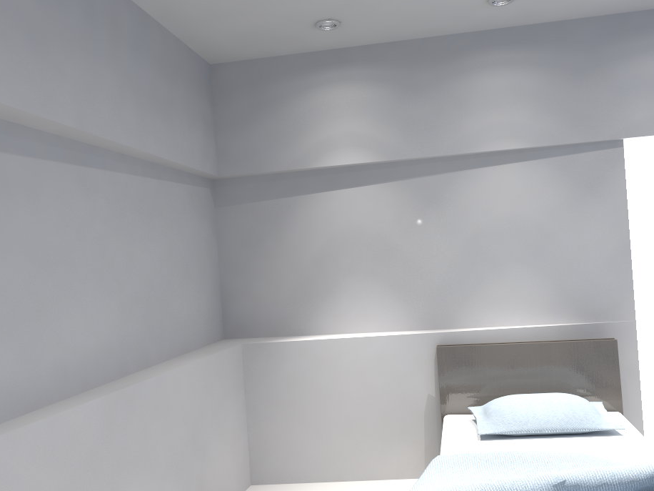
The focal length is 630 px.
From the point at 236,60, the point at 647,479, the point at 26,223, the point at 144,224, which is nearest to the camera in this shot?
the point at 647,479

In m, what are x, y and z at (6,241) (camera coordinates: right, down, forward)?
(-1.18, -0.02, 2.34)

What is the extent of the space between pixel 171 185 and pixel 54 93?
1291 millimetres

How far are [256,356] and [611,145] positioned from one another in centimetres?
255

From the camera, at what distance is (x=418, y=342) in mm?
3921

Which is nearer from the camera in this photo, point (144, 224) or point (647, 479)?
point (647, 479)

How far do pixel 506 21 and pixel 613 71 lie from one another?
71 centimetres

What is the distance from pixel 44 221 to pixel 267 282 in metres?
1.90

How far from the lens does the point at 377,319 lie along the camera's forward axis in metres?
4.13

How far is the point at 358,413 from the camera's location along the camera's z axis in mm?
3948

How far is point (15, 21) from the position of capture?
7.44 ft

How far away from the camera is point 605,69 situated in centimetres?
382

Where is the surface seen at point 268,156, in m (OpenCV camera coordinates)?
(-0.38, -0.59, 4.18)

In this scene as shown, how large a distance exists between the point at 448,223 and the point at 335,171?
811mm

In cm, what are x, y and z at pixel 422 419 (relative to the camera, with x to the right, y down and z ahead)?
(59, 108, 391)

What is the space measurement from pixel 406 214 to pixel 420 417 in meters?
1.29

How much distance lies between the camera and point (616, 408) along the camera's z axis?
360cm

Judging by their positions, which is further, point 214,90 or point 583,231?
point 214,90

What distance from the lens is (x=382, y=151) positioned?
4050 millimetres

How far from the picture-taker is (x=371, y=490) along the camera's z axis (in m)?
3.77

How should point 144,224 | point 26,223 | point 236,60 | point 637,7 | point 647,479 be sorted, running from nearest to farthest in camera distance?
point 647,479 < point 26,223 < point 144,224 < point 637,7 < point 236,60

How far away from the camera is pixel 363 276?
415cm

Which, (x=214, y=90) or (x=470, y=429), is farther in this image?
(x=214, y=90)
